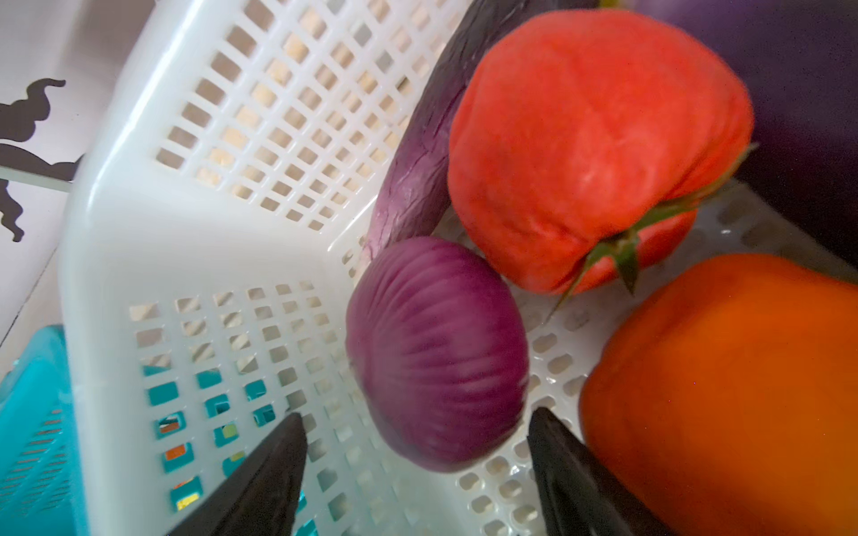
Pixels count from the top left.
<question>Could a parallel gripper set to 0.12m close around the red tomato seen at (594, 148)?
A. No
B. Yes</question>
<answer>B</answer>
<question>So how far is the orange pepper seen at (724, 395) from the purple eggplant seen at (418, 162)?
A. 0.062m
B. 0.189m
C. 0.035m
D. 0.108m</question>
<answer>D</answer>
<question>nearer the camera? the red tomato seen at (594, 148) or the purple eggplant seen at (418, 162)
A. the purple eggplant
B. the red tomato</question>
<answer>B</answer>
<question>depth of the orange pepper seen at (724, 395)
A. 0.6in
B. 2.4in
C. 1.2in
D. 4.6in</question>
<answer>B</answer>
